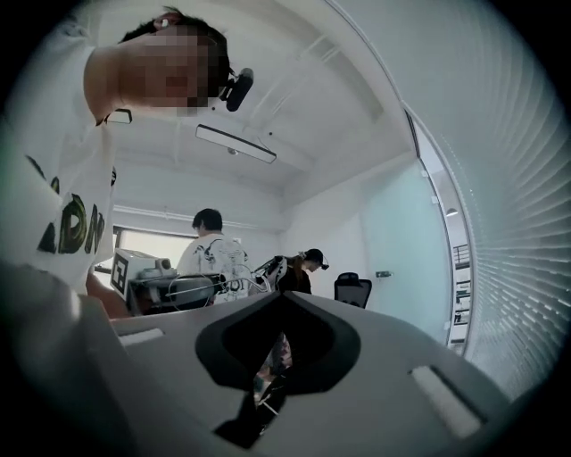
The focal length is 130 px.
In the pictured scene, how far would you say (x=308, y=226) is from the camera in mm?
2788

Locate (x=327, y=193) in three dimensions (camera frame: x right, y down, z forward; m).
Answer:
(0.807, -0.642, 2.480)

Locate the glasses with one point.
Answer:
(196, 289)

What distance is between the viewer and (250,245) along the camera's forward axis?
330.2 centimetres

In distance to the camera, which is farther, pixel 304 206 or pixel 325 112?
pixel 304 206

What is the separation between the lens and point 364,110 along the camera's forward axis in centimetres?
169.8

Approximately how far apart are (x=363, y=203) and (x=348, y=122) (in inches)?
62.27

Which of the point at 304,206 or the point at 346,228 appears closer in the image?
the point at 346,228

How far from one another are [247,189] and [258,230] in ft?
3.614

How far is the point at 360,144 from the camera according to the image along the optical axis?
78.72 inches

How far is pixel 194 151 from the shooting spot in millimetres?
2366

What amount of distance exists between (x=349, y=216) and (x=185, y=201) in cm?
323.5

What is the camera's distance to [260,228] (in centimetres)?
338.6

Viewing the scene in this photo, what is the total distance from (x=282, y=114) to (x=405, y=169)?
83.11 inches

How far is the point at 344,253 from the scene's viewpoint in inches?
78.79

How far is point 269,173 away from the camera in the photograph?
323.9cm

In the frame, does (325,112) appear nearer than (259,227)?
Yes

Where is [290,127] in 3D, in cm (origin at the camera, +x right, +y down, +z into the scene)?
(8.6, -184.5, 216.7)
